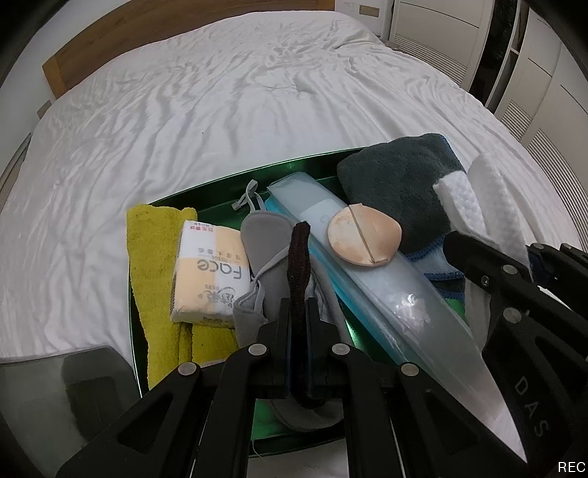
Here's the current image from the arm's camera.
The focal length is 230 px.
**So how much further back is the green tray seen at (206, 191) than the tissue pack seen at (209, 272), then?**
Roughly 5.8 centimeters.

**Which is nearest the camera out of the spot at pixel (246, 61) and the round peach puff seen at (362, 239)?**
The round peach puff seen at (362, 239).

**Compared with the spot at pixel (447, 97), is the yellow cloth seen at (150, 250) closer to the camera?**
Yes.

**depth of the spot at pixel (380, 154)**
Roughly 18.2 centimeters.

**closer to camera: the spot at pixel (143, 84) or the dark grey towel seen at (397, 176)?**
The dark grey towel seen at (397, 176).

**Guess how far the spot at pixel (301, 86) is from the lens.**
Roughly 31.5 centimeters.

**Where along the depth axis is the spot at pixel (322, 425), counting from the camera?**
Roughly 9.4 centimeters.

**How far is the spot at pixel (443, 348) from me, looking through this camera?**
Roughly 11.1 centimeters.

